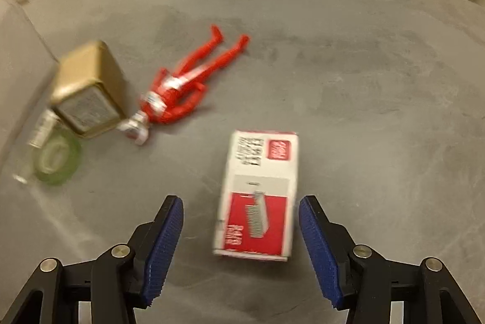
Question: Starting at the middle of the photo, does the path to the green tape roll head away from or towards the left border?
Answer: Towards.

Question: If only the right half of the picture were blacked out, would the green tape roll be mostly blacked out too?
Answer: No.

